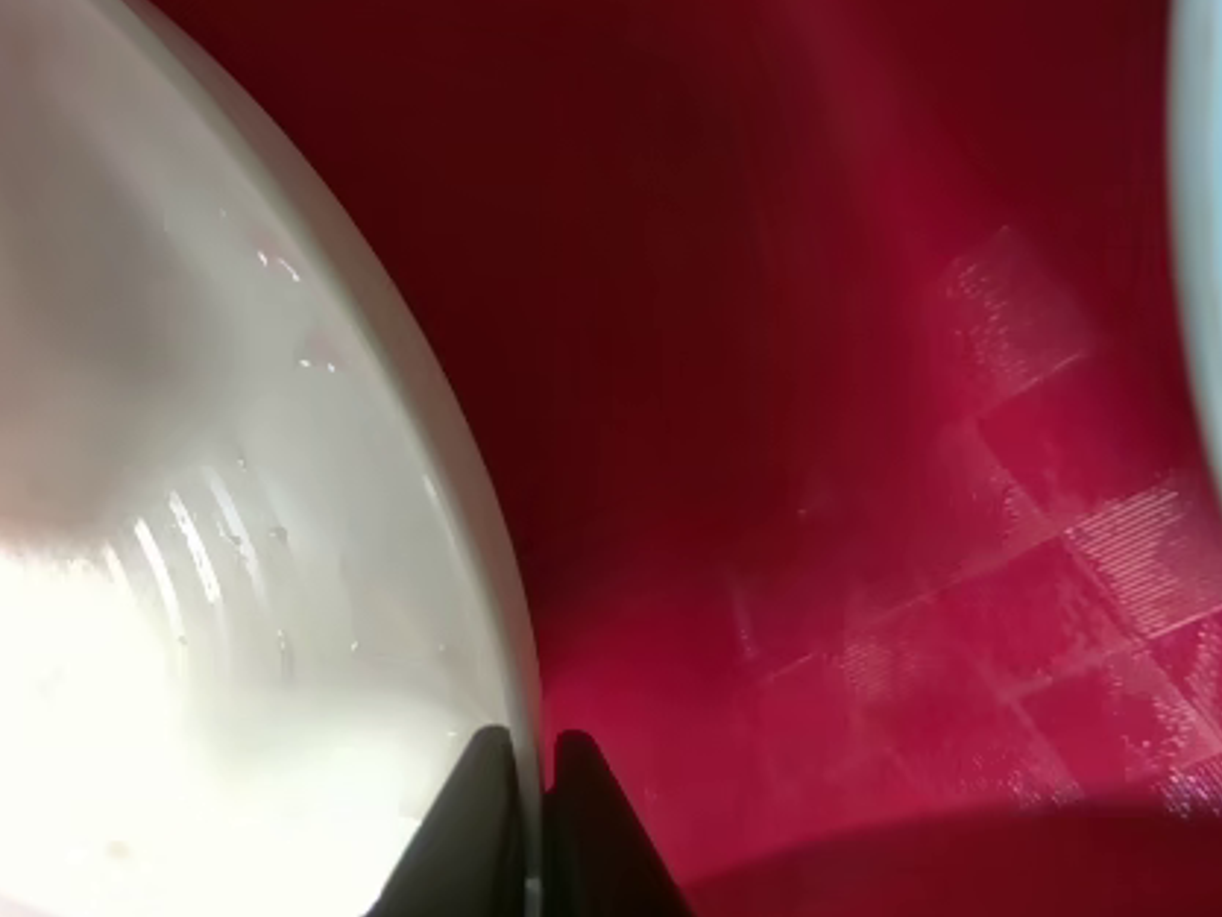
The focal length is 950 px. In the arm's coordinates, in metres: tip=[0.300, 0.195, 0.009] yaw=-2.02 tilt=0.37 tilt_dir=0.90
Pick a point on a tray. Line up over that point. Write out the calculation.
Tray: at (833, 344)
Going straight down, the gripper lands at: (580, 684)
Error right in the picture ≈ 0.023 m
Error up in the picture ≈ 0.043 m
Picture right, in the arm's axes = (cos(yaw), sin(yaw)) = (cos(-2.02), sin(-2.02)) = (-0.434, -0.901)
Picture up, in the arm's axes = (-sin(yaw), cos(yaw)) = (0.901, -0.434)
Move = error right * picture right + error up * picture up = 0.023 * (-0.434, -0.901) + 0.043 * (0.901, -0.434) = (0.029, -0.039) m
New position = tip + move = (0.300, 0.195) + (0.029, -0.039) = (0.329, 0.156) m
Length of the move = sqrt(0.029^2 + (-0.039)^2) = 0.049 m
Lined up to begin with (within 0.02 m)? 0.049 >= 0.02, so no
